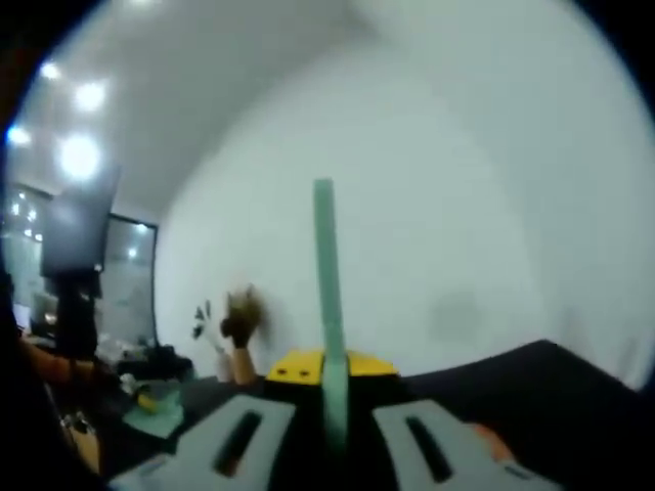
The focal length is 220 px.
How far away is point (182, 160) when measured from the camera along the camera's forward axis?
1515mm

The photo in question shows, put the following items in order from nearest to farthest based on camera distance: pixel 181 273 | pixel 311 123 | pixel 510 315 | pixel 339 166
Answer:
pixel 510 315
pixel 339 166
pixel 311 123
pixel 181 273

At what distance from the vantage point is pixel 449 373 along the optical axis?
1.290 ft

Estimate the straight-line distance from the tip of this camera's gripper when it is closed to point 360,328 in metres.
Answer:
0.483

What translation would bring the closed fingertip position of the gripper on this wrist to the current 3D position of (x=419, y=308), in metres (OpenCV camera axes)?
(0.198, 0.102, 0.375)

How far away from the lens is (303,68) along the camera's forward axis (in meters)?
0.983

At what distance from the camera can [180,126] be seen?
3.881 feet

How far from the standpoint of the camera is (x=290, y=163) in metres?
0.839

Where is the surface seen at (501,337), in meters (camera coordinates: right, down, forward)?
(0.402, 0.220, 0.373)

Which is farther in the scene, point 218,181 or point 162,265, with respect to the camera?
point 162,265

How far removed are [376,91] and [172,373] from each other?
6.442ft

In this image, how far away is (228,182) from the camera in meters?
1.105

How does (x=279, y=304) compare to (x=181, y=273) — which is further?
(x=181, y=273)

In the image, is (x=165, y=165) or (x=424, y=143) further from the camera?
(x=165, y=165)

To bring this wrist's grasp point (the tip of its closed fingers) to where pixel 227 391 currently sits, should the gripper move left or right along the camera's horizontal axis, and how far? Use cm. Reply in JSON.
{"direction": "left", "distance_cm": 36.5}

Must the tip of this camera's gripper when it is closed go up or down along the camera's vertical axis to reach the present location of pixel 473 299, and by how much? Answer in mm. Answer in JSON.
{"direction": "down", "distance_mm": 72}

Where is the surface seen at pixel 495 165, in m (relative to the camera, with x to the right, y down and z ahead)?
(0.431, -0.221, 0.434)

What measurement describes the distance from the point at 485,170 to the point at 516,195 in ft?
0.362

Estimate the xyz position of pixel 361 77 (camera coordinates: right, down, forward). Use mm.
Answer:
(110, -745, 725)

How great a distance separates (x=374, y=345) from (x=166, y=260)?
2111 millimetres

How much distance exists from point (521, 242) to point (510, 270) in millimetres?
76

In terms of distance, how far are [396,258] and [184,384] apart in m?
0.882

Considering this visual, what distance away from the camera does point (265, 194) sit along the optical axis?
2.917 ft

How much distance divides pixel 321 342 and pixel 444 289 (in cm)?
39.9

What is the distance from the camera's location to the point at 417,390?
1.211 feet

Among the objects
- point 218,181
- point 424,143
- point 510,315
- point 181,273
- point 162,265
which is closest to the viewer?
point 510,315

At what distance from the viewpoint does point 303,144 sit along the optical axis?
81.8cm
